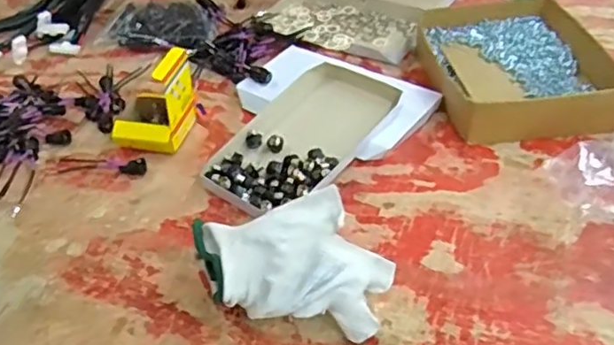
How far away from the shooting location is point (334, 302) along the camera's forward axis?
0.39 metres

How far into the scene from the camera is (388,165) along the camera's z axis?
0.53 meters

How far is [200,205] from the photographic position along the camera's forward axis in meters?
0.50

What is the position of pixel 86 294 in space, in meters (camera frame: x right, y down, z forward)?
(-0.158, 0.088, 0.432)

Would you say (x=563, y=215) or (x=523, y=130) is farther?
(x=523, y=130)

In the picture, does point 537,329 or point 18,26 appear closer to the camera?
point 537,329

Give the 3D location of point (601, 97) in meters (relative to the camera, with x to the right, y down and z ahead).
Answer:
(0.232, -0.059, 0.523)

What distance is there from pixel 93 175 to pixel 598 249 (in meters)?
0.40

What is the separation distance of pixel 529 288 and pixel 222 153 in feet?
0.83

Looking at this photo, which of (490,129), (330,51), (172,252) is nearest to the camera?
(172,252)

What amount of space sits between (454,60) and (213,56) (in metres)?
0.24

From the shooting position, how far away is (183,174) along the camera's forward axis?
0.53 m

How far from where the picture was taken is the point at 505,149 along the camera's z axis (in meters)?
0.54

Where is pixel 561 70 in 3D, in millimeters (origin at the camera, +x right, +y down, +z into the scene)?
(228, -92, 591)

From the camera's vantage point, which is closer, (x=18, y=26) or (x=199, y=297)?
(x=199, y=297)

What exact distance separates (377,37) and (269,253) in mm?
369

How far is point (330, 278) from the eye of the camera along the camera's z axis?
1.264 ft

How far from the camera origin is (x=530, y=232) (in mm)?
467

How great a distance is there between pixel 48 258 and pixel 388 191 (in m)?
0.27

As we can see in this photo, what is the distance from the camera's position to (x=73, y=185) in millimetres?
520

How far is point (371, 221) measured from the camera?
18.82 inches

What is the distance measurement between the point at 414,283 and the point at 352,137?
16.1 cm

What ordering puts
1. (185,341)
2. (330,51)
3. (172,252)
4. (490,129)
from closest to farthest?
(185,341) → (172,252) → (490,129) → (330,51)
